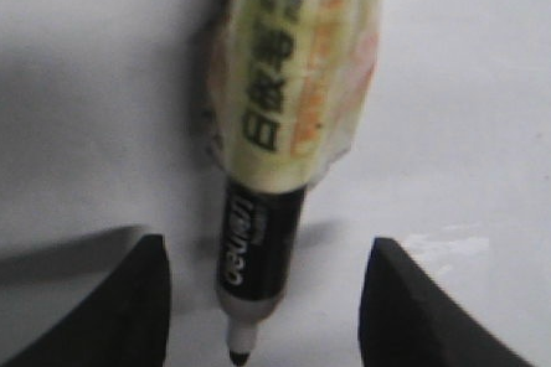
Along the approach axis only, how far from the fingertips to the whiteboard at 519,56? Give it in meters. Approximately 0.019 m
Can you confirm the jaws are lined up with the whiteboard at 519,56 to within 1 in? No
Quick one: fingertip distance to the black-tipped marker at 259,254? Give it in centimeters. Approximately 0.7 cm
